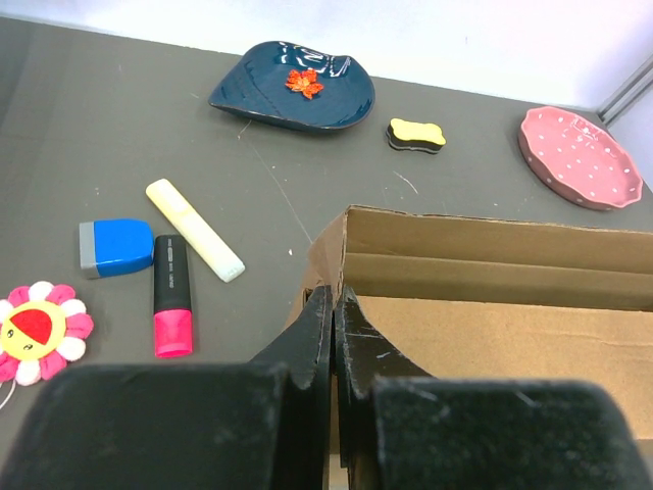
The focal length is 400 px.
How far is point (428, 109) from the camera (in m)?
0.569
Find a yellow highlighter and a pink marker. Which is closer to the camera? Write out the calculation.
Yellow highlighter: pixel (194, 229), depth ≈ 35.0 cm
Pink marker: pixel (170, 308), depth ≈ 30.4 cm
Comparison: 30.4 < 35.0
Closer: pink marker
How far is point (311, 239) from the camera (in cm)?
39.4
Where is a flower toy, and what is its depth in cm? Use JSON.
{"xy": [36, 332], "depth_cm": 26.8}
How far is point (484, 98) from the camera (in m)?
0.627
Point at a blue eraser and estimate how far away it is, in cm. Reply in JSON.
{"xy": [117, 247], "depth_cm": 31.4}
